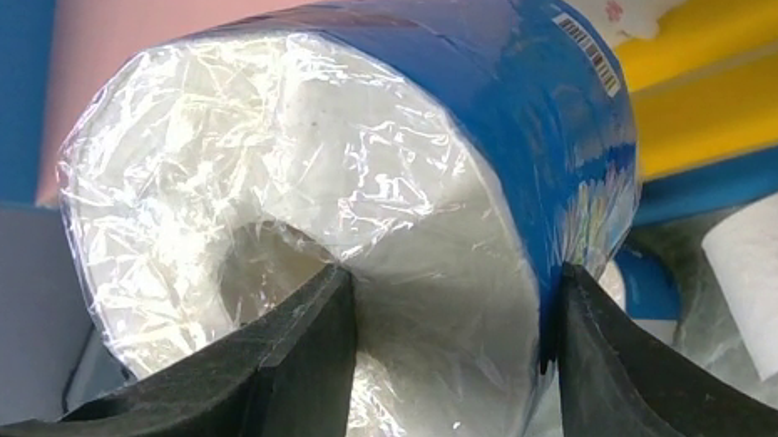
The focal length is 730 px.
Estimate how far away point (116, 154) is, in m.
0.148
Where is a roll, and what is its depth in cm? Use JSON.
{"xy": [385, 131], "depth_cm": 12.6}
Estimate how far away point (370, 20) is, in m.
0.139
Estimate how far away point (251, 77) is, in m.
0.132
